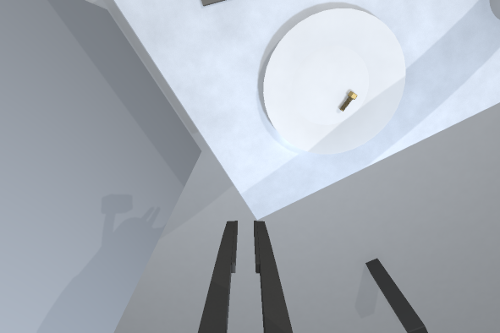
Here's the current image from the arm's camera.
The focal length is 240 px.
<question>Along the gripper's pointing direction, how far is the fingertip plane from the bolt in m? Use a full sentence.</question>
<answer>Ignoring sideways offset, the bolt is ahead of the fingertips along the gripper's pointing direction by 0.253 metres.</answer>
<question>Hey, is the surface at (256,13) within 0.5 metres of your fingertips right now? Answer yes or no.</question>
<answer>Yes.</answer>
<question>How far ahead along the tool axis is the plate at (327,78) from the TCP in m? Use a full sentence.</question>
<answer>The axial distance from the jaws to the plate is 0.259 metres.</answer>
